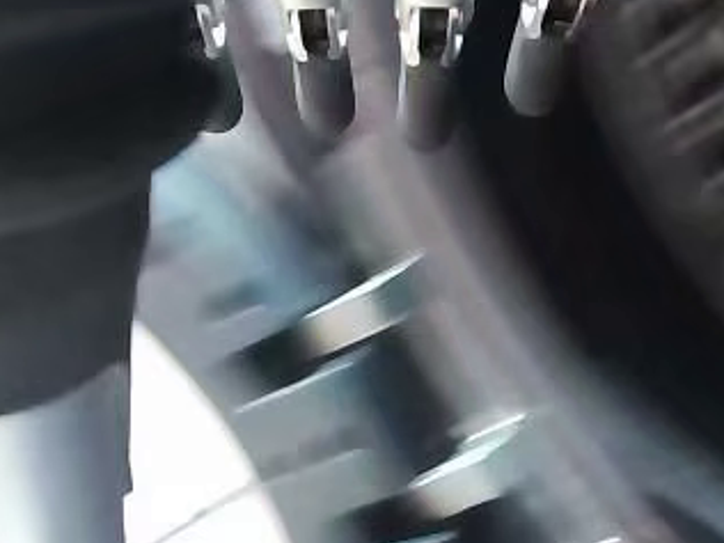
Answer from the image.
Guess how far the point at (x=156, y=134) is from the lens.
6.0 cm
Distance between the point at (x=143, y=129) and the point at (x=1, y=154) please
1.1 cm
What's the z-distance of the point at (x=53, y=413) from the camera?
7.4 cm
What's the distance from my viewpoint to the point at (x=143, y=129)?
5.9 cm
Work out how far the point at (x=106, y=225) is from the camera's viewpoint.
6.3 cm
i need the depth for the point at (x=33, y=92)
5.3 cm
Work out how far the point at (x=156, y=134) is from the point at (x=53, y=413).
3.3 cm
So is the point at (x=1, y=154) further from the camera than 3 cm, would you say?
yes
